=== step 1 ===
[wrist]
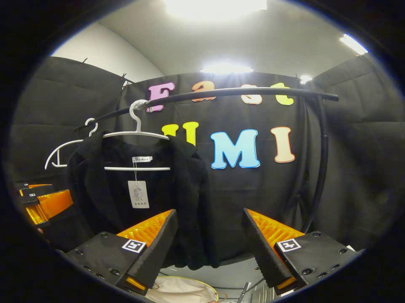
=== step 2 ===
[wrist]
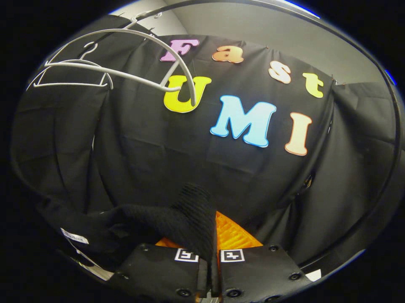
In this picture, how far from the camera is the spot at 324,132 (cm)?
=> I'd say 63.2 cm.
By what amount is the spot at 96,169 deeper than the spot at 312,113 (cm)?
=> 17.2 cm more distance.
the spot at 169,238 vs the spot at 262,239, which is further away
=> The farther one is the spot at 262,239.
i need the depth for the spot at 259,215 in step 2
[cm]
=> Maybe 80.2 cm.
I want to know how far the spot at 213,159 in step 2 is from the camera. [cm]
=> I'd say 80.3 cm.
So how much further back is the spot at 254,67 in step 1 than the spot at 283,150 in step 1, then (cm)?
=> The spot at 254,67 in step 1 sits 134.5 cm further back.
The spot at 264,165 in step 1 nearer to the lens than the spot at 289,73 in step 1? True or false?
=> true
